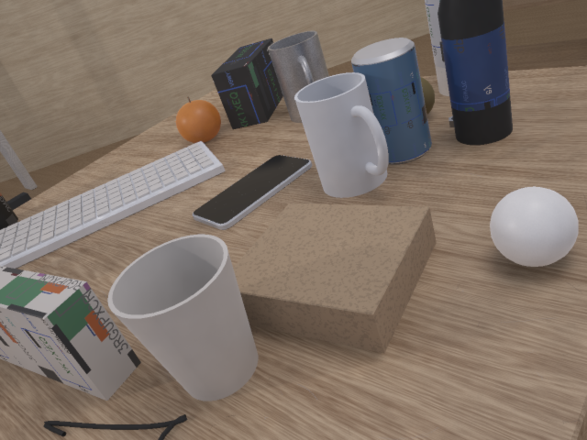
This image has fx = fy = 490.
> What is the depth value of the mug located at (297,66)?
[A] 116 centimeters [B] 192 centimeters [C] 70 centimeters [D] 42 centimeters
C
> What's the distance from my viewpoint to the box located at (249,85)?
[A] 77 centimeters [B] 114 centimeters
A
> I want to know how far the ball located at (534,226) is from the camera.
[A] 47 centimeters [B] 32 centimeters
B
